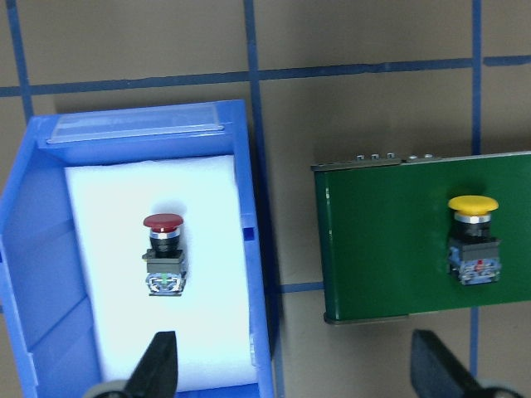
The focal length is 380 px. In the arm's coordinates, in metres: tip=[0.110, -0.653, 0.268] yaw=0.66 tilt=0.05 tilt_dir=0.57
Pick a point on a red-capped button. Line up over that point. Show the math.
Red-capped button: pixel (167, 221)
Going straight down, the gripper lands at: (269, 223)
Error right in the image ≈ -0.099 m
Error up in the image ≈ 0.016 m
Image right, in the arm's axes = (cos(yaw), sin(yaw)) = (cos(0.66), sin(0.66)) = (0.790, 0.613)
Image up, in the arm's axes = (-sin(yaw), cos(yaw)) = (-0.613, 0.790)
Move = error right * image right + error up * image up = -0.099 * (0.790, 0.613) + 0.016 * (-0.613, 0.790) = (-0.088, -0.048) m
Target = tip + move = (0.110, -0.653) + (-0.088, -0.048) = (0.022, -0.701) m
Distance to move = sqrt((-0.088)^2 + (-0.048)^2) = 0.100 m
Lined up before moving (within 0.02 m)? 0.100 >= 0.02, so no
